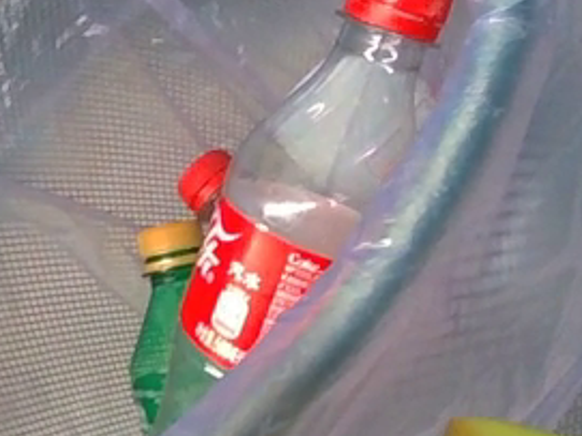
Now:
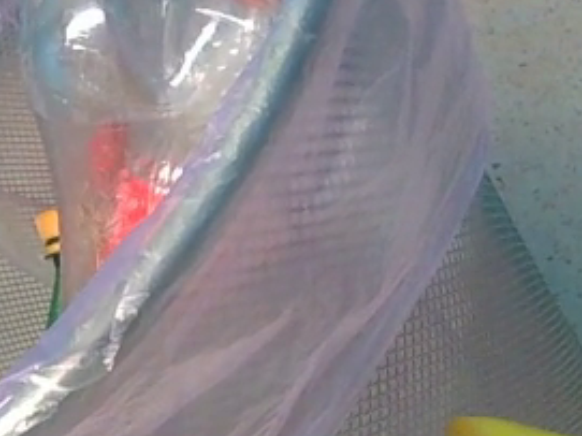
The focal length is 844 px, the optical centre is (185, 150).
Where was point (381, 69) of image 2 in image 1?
[561, 145]
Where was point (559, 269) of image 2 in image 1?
out of view
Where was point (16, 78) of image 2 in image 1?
[119, 95]
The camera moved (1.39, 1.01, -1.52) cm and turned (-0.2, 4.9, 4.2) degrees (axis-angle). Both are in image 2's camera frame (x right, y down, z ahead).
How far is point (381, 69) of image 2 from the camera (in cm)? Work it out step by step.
Match in image 1: (561, 145)
Lens distortion: small
Without the rotation = (561, 145) rotated by (0.2, -4.9, -4.2) degrees = (476, 118)
Shift in x = 476 - 381 = 95 px
Pixels from centre = 476 - 185 = 291 px
Depth = (focal length * move right - pixels from centre * move ahead) / shift = (844 * 1.39 - 291 * (-1.52)) / 95 = (1173.16 - (-442.32)) / 95 = 1615.48 / 95 = 17.0 cm
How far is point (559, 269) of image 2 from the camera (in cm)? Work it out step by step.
Match in image 1: out of view, so can't triangulate
Estimated depth ~ 39.6 cm
